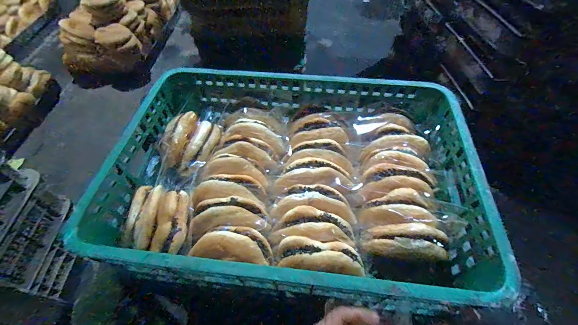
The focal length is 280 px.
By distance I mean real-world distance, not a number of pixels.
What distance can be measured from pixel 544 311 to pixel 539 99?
1.921ft

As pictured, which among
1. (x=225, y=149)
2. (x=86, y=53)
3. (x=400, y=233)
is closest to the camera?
(x=400, y=233)

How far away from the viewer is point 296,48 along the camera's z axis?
3.315 ft

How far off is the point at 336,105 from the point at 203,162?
1.031 feet

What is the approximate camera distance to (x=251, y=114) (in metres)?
0.616

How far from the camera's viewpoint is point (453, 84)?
104.4 cm

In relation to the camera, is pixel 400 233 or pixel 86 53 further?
pixel 86 53

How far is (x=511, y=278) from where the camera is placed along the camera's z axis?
13.58 inches

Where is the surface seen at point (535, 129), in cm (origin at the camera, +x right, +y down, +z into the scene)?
(72.9, -9.9, 82.3)

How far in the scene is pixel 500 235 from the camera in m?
0.382

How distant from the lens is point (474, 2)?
93.1 centimetres

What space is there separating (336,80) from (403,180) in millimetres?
251

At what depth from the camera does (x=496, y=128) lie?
2.973 feet

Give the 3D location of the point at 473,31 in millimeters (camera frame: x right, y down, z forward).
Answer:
(635, -451, 953)

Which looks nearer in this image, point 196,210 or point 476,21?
point 196,210

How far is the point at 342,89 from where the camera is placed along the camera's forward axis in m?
0.601

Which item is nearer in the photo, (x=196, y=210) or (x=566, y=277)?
(x=196, y=210)

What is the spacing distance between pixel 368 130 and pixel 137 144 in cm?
46.5

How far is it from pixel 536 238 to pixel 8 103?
196.1cm

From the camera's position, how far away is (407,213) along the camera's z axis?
0.467 meters

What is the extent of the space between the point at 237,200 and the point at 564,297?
2.944 feet

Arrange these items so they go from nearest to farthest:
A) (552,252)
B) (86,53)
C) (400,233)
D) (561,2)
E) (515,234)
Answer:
(400,233)
(561,2)
(552,252)
(515,234)
(86,53)

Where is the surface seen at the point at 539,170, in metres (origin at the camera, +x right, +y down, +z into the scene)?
(0.752, 0.024, 0.835)
